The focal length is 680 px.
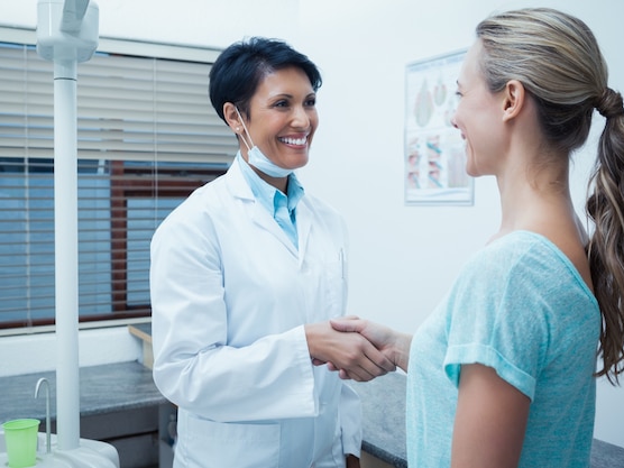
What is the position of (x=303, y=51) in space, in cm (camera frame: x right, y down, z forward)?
(-4, -87, 322)

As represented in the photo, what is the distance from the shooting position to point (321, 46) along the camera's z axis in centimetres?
310

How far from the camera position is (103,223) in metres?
2.97

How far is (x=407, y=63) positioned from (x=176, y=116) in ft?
3.68

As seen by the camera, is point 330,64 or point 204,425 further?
point 330,64

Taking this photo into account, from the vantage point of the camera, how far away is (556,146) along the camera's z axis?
895 mm

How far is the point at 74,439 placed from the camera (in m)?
1.56

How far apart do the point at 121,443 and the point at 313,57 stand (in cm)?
196

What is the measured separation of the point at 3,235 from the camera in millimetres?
2753

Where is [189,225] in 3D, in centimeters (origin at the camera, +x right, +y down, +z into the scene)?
(-26, -2, 141)

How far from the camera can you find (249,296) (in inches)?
56.7

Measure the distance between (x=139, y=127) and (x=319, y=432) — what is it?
6.21ft

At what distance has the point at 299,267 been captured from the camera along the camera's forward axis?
61.4 inches

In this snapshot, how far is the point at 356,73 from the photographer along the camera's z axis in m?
2.84

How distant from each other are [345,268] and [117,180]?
5.25 ft

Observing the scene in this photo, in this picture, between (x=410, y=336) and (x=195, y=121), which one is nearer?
(x=410, y=336)

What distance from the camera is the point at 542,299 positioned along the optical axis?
30.9 inches

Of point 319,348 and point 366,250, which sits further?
point 366,250

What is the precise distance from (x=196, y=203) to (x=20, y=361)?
1.65 m

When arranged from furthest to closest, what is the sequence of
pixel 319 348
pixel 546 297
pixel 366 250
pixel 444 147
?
pixel 366 250, pixel 444 147, pixel 319 348, pixel 546 297

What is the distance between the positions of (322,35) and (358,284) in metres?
1.15

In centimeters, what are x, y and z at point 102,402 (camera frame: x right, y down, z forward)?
(-73, 59, 235)

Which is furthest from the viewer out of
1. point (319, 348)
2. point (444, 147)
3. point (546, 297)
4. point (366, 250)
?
point (366, 250)
